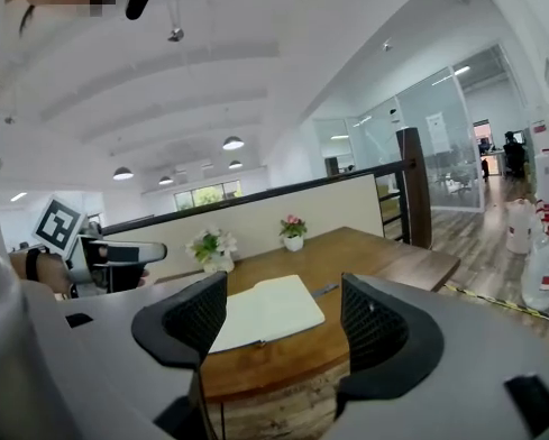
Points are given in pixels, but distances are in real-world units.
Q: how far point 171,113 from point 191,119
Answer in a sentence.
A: The direct distance between point 171,113 and point 191,119 works out to 0.62 metres.
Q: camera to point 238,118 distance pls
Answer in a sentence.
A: The range from the camera to point 238,118 is 4.54 metres.
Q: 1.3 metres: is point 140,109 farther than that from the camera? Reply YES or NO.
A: YES.
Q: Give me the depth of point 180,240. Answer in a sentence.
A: In camera coordinates, point 180,240 has a depth of 0.74 metres.
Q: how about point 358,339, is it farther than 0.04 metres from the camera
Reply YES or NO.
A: YES.
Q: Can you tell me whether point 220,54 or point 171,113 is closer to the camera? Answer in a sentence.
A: In this photo, of point 220,54 and point 171,113, the one closer to the camera is point 220,54.
